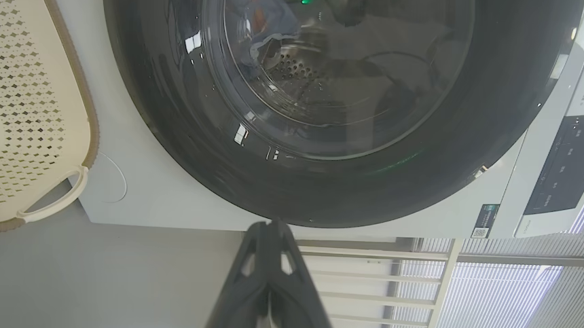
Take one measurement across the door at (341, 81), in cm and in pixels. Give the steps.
Actual size ≈ 44.0 cm
Endpoints: (123, 81), (550, 81)
Size in the image = 550 - 123 = 427 px
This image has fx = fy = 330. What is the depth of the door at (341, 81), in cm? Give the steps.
Depth = focal length * actual size / size in the image = 330 * 44.0 / 427 = 34.0 cm
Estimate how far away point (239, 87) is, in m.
0.414
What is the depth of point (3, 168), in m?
0.411
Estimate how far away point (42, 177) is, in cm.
39.6
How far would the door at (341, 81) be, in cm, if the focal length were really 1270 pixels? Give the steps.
Depth = focal length * actual size / size in the image = 1270 * 44.0 / 427 = 130.9 cm
